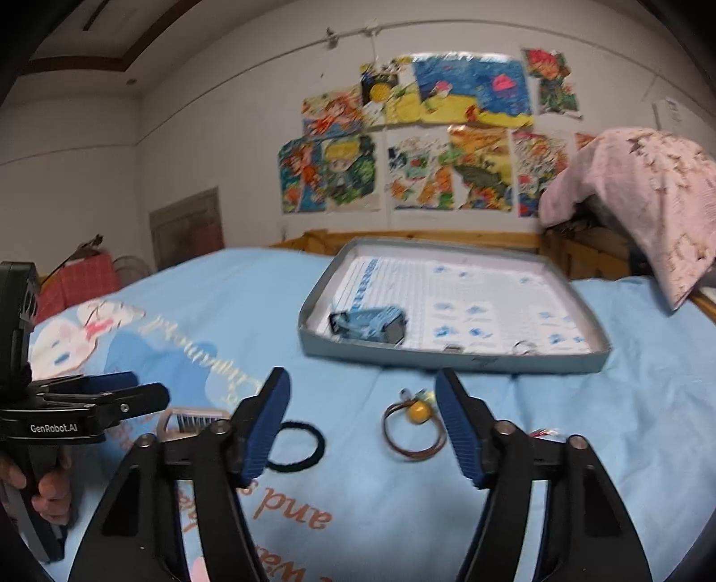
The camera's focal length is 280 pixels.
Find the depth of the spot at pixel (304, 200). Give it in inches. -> 49.1 inches
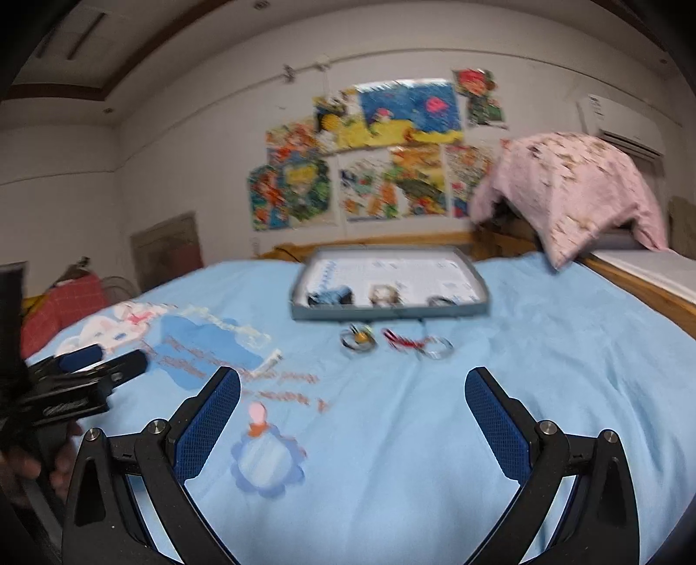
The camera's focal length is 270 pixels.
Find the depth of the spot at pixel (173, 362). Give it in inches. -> 12.0 inches
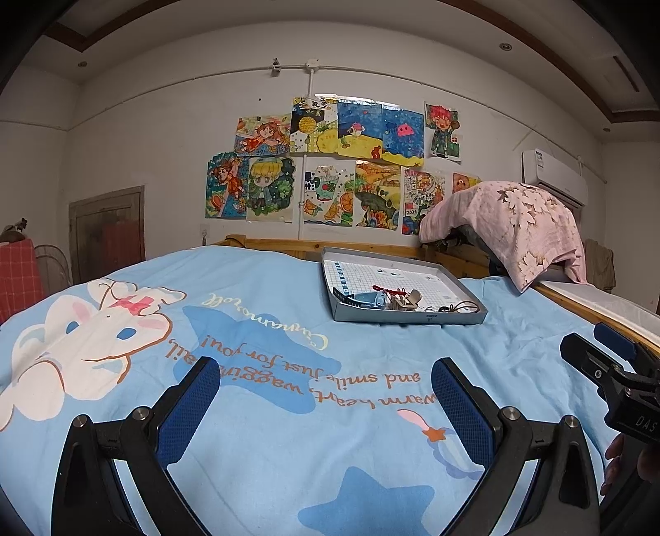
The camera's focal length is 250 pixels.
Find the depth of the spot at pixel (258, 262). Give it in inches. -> 19.6 inches
